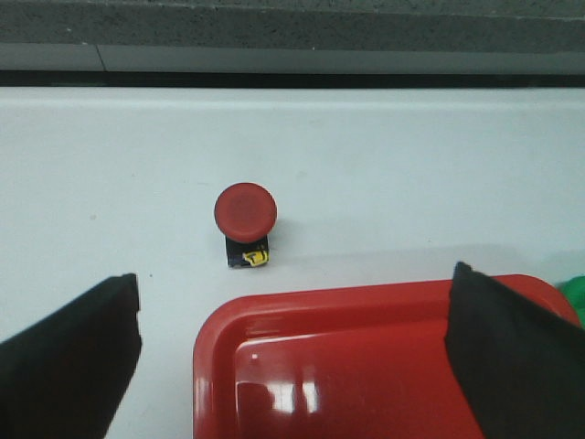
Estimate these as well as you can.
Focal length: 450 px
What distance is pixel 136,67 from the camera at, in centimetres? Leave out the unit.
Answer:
38.2
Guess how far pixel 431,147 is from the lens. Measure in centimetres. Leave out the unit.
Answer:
40.5
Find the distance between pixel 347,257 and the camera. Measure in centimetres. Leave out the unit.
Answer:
35.3
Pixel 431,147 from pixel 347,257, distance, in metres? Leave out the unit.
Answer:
0.134
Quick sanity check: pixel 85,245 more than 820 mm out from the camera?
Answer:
no
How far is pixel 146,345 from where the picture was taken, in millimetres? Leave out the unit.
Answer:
312
